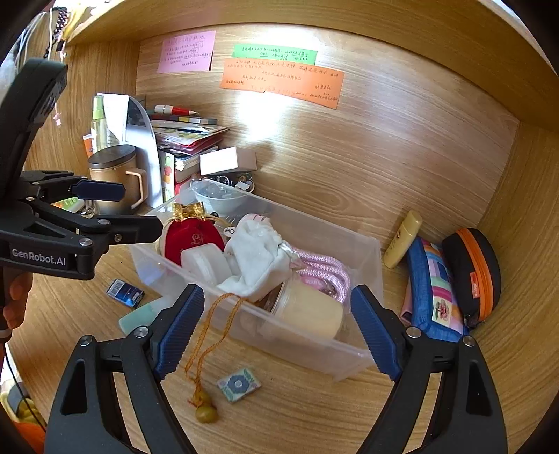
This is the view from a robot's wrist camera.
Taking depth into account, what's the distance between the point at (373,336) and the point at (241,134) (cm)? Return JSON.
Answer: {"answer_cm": 37.0}
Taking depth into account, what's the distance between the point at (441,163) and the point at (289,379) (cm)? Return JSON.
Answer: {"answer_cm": 36.4}
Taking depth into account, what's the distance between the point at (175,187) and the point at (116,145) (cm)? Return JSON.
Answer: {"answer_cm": 15.3}
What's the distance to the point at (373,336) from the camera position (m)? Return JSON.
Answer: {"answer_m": 0.078}
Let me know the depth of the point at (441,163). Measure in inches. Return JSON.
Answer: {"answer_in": 10.0}
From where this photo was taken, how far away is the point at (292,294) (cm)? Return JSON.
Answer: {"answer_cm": 17.4}
